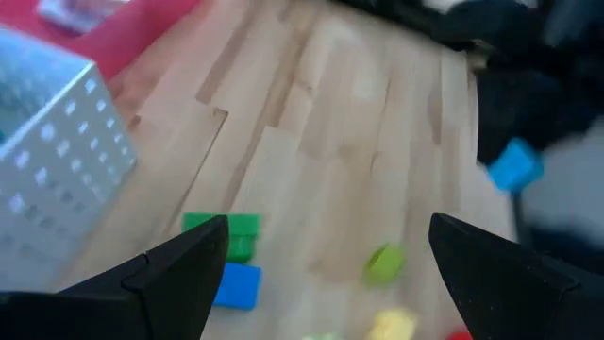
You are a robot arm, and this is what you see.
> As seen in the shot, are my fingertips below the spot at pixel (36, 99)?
yes
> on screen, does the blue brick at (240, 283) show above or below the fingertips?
below
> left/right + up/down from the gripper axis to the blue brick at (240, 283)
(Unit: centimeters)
left by 6.1 centimeters; down by 10.8 centimeters
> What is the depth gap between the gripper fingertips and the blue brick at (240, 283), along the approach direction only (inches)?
3.9 inches
